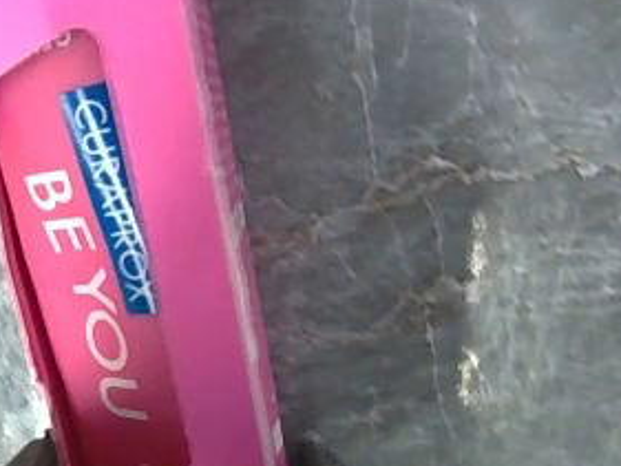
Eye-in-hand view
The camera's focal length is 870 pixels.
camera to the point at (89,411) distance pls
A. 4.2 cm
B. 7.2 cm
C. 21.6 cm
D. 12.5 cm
D
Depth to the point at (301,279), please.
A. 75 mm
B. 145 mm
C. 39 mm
B
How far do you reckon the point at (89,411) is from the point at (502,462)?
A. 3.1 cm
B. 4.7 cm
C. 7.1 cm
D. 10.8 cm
C
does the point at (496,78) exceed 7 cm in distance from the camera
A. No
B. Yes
B
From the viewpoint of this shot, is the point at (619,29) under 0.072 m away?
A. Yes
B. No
B
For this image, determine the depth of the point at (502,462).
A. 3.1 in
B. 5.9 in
B
